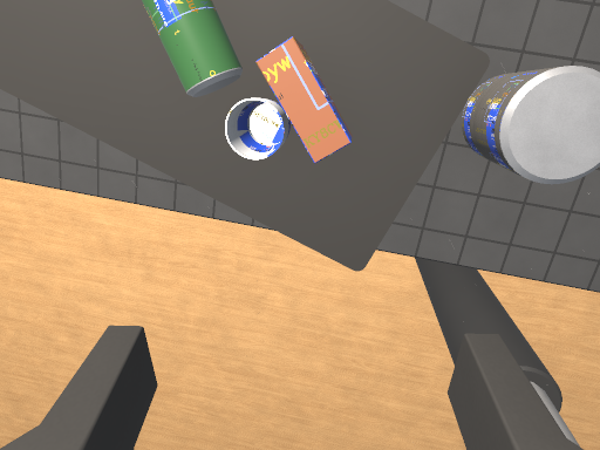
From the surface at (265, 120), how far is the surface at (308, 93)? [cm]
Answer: Around 8.1 centimeters.
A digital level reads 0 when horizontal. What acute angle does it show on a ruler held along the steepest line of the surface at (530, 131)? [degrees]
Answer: Around 0°.
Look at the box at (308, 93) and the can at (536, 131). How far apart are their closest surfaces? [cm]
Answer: Around 9.7 centimeters.
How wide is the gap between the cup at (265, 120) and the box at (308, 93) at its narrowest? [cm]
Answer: Around 0.4 centimeters.
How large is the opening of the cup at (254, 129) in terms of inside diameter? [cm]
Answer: Around 4.5 centimeters.
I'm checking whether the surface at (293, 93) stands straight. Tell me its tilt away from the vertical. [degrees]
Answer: Around 90°.
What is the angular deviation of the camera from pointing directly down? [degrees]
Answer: Around 19°.
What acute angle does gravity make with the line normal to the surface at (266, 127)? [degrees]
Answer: Around 0°.
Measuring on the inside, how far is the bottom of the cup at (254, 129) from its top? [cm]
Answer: Around 6.1 centimeters.
